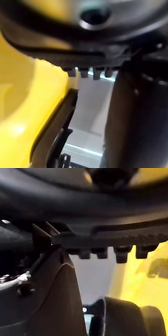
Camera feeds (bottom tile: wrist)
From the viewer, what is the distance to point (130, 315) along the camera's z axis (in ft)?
0.312

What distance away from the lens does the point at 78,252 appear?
0.304 ft

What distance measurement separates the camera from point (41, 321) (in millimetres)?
56

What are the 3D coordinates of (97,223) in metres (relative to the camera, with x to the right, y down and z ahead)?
(0.005, -0.011, 0.062)

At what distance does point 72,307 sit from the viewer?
7.0 cm

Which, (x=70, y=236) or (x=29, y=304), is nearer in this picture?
(x=29, y=304)

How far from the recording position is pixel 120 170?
51 mm

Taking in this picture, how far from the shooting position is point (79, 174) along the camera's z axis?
52 mm

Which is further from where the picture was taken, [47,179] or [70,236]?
[70,236]

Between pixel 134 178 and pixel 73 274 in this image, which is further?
pixel 73 274

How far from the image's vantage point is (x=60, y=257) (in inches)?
2.66

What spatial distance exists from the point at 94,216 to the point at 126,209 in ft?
0.037

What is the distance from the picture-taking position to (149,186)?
5.4 cm

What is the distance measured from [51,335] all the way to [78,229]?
42 millimetres

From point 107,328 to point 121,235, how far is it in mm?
52

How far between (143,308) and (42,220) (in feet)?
0.296

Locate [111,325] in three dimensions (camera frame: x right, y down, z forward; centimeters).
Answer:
(1.6, 4.2, 8.7)

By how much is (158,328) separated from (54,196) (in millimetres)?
96

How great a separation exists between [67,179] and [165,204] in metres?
0.033

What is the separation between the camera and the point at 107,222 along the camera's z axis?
0.202 feet

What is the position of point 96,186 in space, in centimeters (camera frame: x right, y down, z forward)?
(0.4, -2.1, 5.4)
